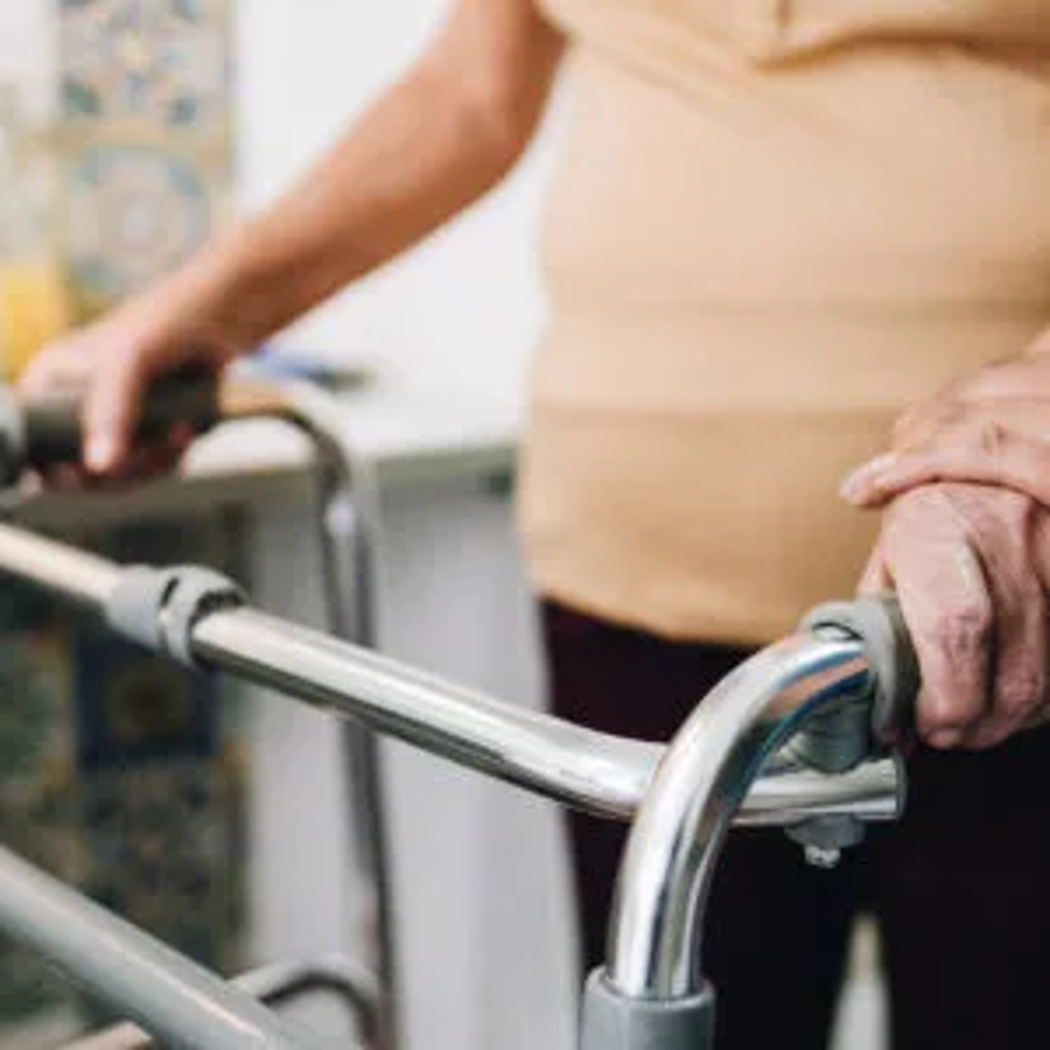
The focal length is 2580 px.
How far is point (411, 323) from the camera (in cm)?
195.7
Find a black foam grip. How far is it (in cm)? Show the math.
Location: (152, 414)
Edges: (26, 439), (215, 393)
Size in the image = √((215 - 26)² + (439 - 393)²) = 195 px
Actual size ≈ 9.3 cm
Distance = focal length · actual size / size in the image = 2580 · 9.3 / 195 = 123.0 cm
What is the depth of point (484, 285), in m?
1.883
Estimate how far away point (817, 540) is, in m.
1.119
